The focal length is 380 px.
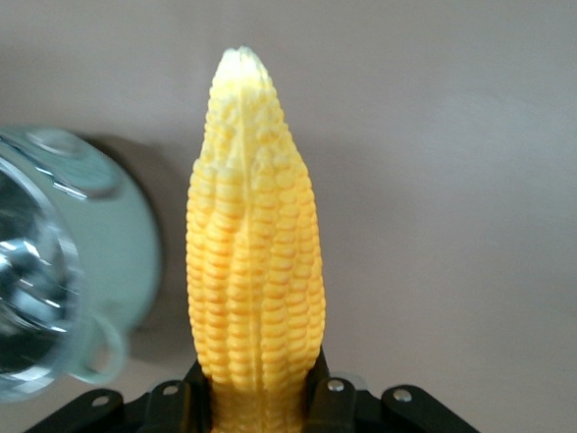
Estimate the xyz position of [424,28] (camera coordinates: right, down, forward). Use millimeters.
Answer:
(117, -162, 324)

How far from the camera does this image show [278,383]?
119 millimetres

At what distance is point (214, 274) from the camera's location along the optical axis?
11.1 cm

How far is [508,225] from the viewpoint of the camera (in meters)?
0.338

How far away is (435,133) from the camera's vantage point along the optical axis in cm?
33.8

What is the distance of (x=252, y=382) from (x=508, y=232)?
0.306 meters

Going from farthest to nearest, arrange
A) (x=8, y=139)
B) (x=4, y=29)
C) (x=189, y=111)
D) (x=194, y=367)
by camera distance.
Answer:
1. (x=4, y=29)
2. (x=189, y=111)
3. (x=8, y=139)
4. (x=194, y=367)

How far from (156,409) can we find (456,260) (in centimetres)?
31.6

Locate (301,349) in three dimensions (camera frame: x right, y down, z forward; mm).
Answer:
(4, 42, 121)

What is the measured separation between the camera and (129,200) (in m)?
0.377

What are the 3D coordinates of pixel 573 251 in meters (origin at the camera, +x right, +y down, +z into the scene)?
(0.251, 0.031, 0.330)

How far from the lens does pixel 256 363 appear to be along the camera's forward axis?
0.117 meters

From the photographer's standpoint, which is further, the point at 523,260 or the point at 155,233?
the point at 155,233

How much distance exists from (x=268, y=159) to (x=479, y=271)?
12.27 inches

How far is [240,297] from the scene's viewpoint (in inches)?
4.40

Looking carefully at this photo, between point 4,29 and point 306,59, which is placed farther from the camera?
point 4,29

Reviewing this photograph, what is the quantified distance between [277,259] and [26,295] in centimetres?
37.7

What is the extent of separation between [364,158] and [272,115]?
257 millimetres

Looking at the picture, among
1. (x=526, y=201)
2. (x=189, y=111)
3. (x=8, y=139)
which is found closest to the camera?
(x=8, y=139)

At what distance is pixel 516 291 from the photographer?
347 millimetres

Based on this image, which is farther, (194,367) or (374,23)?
(374,23)

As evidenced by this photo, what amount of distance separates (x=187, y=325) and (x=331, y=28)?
34.6 cm

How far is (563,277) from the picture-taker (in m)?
0.335
